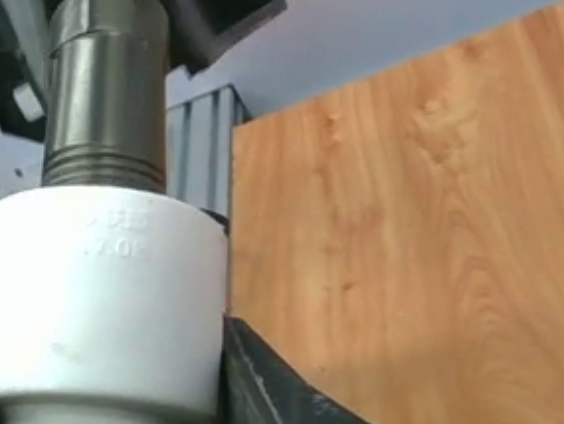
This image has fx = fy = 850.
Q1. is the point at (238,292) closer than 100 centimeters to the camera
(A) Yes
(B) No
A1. A

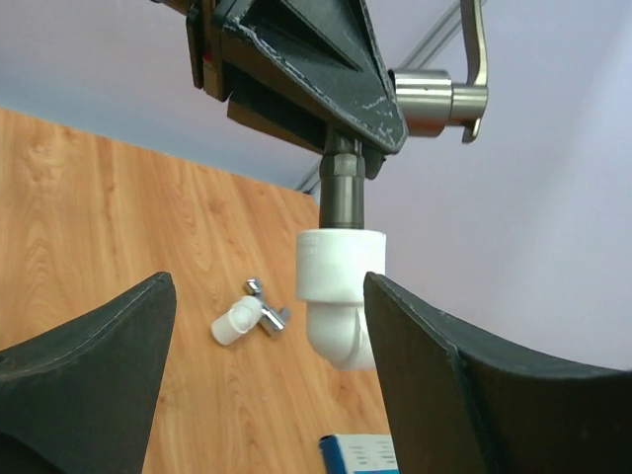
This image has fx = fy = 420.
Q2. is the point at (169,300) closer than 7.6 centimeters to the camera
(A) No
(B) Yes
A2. A

